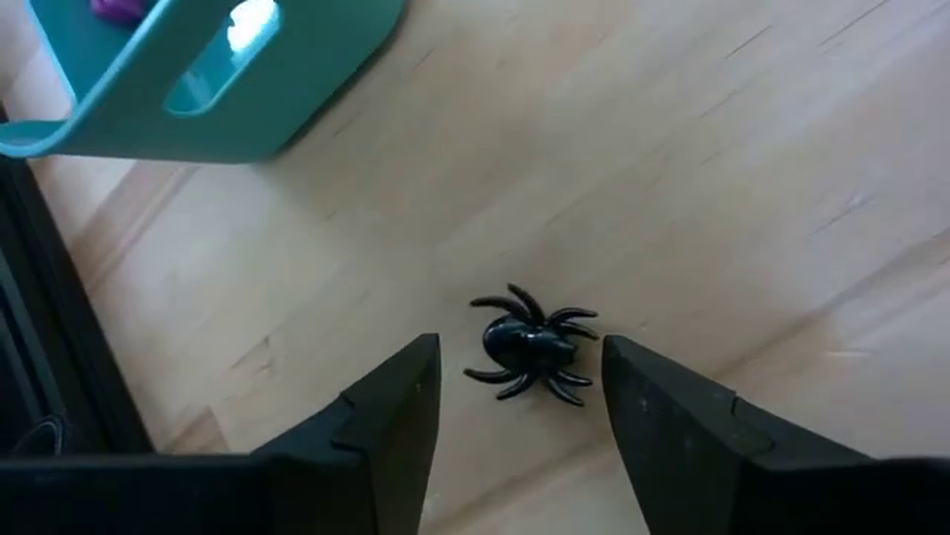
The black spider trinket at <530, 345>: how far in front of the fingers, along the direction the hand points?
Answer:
0.7 centimetres.
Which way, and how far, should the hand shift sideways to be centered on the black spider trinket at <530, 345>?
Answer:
Right: 0.2 centimetres.
